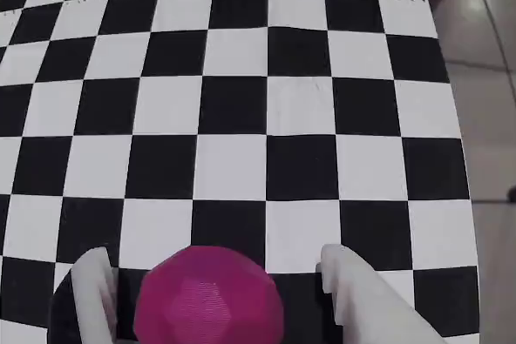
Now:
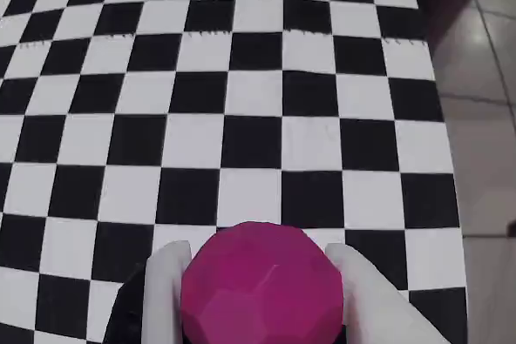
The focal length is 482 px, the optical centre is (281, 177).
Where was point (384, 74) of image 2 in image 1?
[382, 31]
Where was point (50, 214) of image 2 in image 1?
[14, 191]
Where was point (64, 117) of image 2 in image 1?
[30, 86]
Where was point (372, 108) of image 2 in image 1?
[369, 66]
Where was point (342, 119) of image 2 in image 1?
[335, 79]
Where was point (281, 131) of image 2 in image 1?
[267, 92]
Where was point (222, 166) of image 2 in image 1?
[200, 132]
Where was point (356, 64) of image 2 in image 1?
[351, 20]
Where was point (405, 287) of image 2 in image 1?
[410, 267]
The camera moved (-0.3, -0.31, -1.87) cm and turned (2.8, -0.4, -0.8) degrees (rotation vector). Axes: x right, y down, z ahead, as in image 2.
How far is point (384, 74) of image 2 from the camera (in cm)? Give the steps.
Same point in image 1: (382, 31)
Lens distortion: too large to triangulate
Depth ≈ 17.7 cm
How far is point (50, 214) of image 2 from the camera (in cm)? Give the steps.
Same point in image 1: (14, 191)
Lens distortion: too large to triangulate
Depth ≈ 14.6 cm
